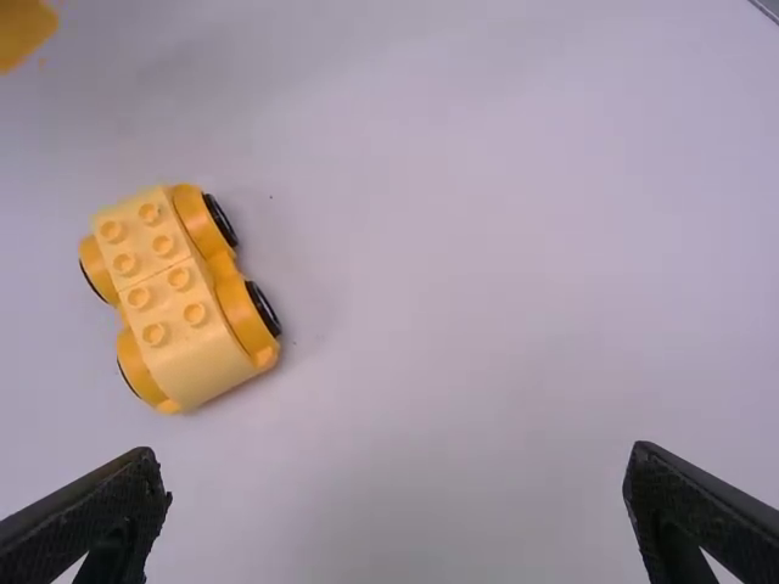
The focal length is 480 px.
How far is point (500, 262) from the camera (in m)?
0.223
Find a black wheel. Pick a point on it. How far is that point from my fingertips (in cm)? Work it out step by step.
Where the fingertips would meet: pixel (394, 472), depth ≈ 9.5 cm
Black wheel: pixel (261, 303), depth ≈ 19.0 cm
Forward = object depth - fingertip depth = 19.0 - 9.5 = 9.5 cm
Right of the fingertips ≈ -5.2 cm
Down from the fingertips ≈ -3.2 cm
Total distance = √(forward² + right² + down²) = √(9.5² + (-5.2)² + (-3.2)²) = 11.3 cm
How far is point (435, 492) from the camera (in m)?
0.193
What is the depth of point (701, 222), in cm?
22.8
